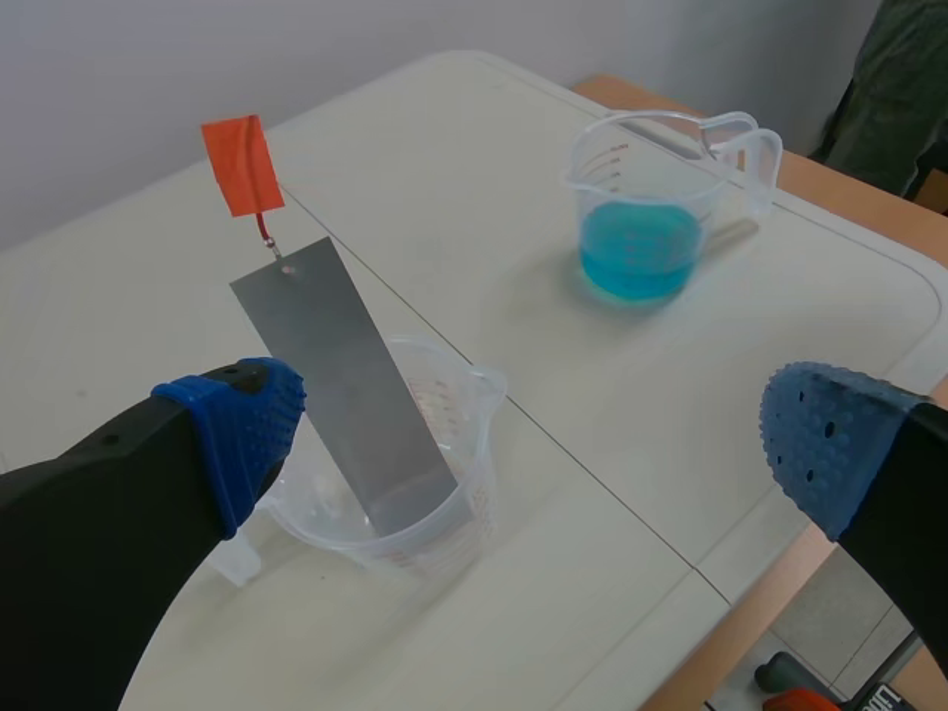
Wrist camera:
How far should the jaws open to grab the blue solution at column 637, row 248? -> about 7.0 centimetres
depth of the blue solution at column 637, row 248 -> about 34.4 centimetres
